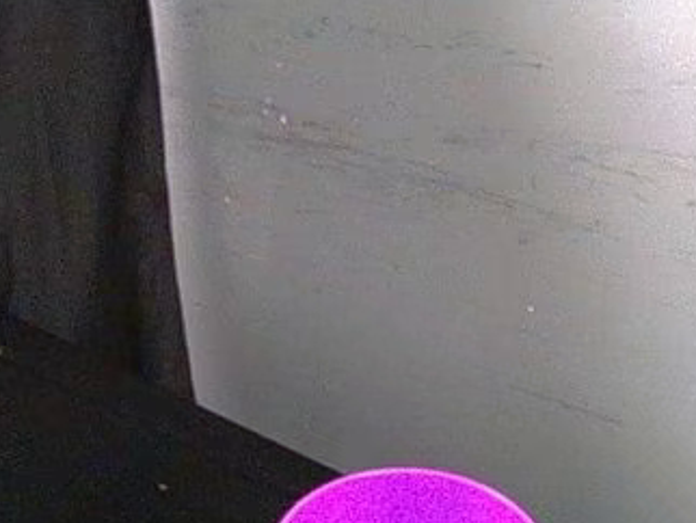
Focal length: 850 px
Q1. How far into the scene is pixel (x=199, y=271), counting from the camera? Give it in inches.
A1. 44.0 inches

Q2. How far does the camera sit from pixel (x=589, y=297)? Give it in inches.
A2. 31.5 inches

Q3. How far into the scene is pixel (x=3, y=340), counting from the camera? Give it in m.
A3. 0.809 metres

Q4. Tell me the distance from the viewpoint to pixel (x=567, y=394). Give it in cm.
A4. 84.1 centimetres

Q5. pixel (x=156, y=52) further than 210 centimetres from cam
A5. nope

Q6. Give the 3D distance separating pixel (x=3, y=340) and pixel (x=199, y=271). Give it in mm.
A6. 343 millimetres

